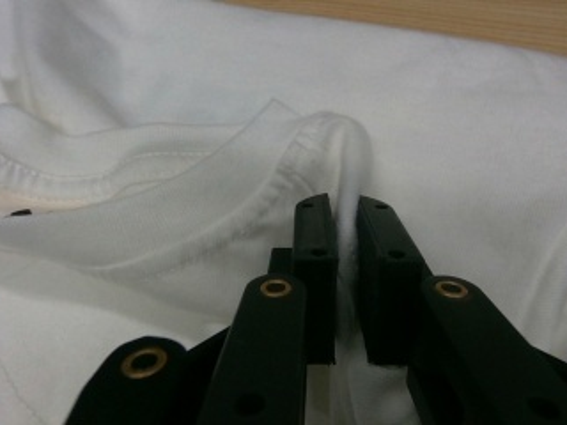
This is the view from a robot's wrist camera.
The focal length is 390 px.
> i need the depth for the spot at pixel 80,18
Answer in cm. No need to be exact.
Depth: 17 centimetres.
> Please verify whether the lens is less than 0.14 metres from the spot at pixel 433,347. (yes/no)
Yes.
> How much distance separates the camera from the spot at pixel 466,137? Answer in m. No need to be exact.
The depth is 0.11 metres.
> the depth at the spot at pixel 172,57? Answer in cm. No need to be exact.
It's 15 centimetres away.
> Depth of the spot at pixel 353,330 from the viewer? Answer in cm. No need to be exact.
Maybe 8 centimetres.
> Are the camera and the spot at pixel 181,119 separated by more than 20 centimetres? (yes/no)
No.
